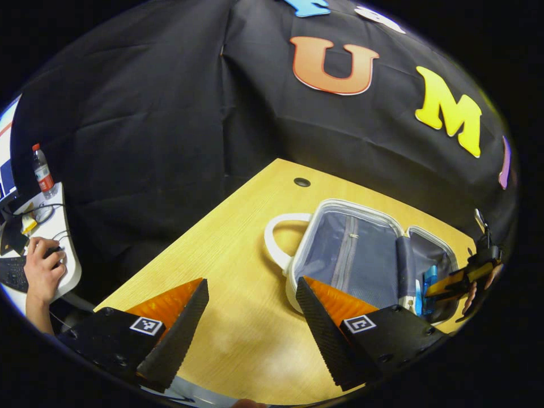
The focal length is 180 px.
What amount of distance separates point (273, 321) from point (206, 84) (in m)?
0.733

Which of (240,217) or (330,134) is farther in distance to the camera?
(330,134)

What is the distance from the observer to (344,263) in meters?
0.245

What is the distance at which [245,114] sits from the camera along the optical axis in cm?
58.9

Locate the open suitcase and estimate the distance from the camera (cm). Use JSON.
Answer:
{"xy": [347, 249], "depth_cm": 26.9}

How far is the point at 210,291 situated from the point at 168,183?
0.519 m

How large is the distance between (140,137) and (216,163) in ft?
1.023

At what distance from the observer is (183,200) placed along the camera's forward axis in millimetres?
641

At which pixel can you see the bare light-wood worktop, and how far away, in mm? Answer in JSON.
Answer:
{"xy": [234, 238], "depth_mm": 290}

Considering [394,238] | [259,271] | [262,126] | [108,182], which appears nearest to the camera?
[259,271]

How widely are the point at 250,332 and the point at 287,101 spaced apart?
67.3cm

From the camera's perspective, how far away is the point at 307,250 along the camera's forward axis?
0.788 ft

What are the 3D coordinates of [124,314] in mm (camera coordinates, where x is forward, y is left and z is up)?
(52, 76, -67)

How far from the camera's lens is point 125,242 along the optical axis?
1.758ft

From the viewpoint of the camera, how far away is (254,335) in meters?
0.158

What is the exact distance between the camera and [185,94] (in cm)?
44.0

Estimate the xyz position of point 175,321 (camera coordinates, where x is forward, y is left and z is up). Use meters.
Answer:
(0.067, 0.051, -0.073)

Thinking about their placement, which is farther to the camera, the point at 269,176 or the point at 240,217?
the point at 269,176

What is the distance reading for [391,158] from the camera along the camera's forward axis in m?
0.490
